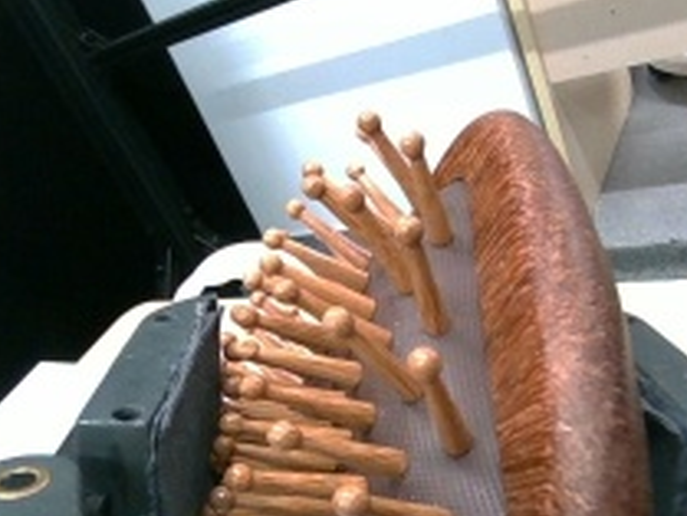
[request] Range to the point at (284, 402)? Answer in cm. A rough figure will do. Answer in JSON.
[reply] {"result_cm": 10}
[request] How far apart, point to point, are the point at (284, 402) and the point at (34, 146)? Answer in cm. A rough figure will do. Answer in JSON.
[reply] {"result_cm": 146}
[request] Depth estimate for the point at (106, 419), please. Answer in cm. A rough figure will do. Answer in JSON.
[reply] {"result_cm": 8}
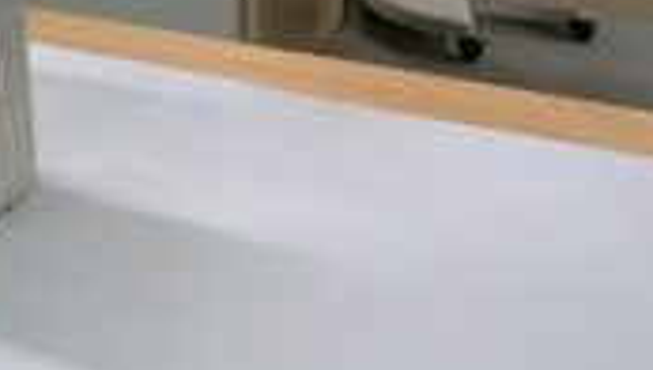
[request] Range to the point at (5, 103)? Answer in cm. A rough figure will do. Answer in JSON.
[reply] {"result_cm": 31}
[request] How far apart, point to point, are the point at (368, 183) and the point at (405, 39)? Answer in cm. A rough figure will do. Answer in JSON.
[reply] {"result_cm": 172}
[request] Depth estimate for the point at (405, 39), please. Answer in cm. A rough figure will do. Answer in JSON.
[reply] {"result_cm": 204}
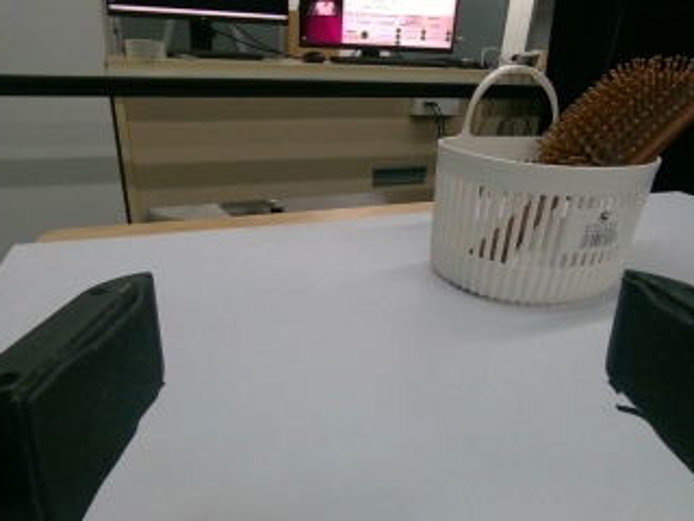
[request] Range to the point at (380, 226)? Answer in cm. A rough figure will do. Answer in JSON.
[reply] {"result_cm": 48}
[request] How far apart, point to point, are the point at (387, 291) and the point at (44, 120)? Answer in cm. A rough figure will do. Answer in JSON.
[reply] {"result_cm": 123}
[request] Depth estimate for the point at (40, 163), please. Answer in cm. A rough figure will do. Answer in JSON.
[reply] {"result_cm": 122}
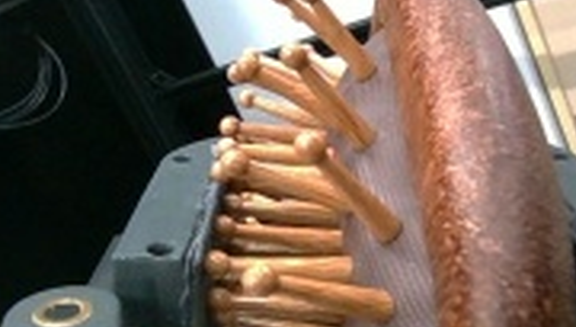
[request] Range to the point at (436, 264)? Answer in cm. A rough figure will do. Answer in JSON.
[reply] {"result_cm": 7}
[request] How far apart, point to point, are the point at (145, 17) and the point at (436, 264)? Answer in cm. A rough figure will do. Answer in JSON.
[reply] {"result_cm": 142}
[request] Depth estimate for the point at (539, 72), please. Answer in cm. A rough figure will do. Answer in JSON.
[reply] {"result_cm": 135}
